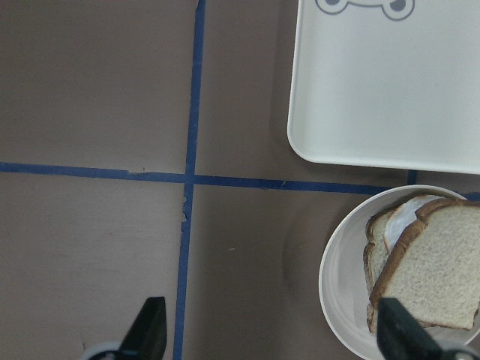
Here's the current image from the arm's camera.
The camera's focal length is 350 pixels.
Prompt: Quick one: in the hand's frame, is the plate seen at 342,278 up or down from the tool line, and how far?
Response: 7.4 centimetres down

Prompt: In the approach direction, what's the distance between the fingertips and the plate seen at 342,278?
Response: 21.5 centimetres

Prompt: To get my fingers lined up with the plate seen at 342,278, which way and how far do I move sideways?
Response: 9.6 centimetres to the right

